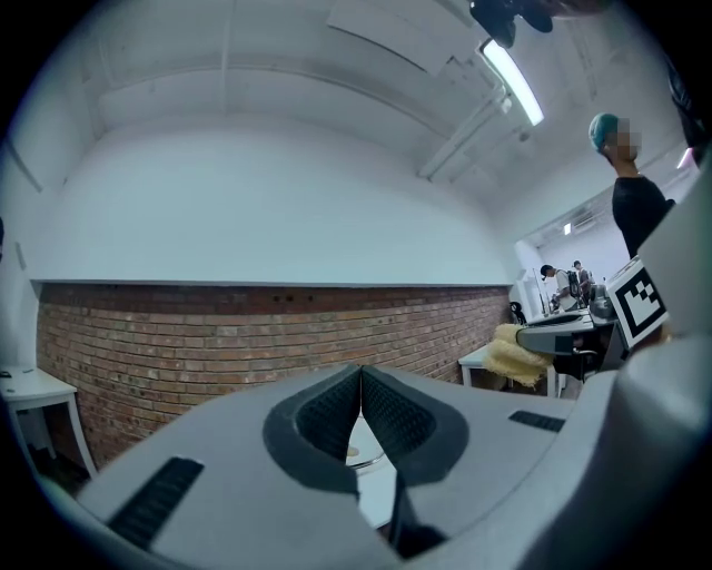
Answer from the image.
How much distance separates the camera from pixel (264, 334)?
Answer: 0.78 m
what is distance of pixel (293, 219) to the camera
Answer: 0.90 m
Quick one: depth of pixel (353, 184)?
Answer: 1.20 m
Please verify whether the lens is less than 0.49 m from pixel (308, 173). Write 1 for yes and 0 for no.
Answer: 0
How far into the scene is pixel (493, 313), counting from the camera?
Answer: 1.84 m
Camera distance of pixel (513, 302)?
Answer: 2.06 m
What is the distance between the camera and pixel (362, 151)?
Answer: 1.41 m
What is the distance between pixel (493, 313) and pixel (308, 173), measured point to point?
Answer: 2.56 m
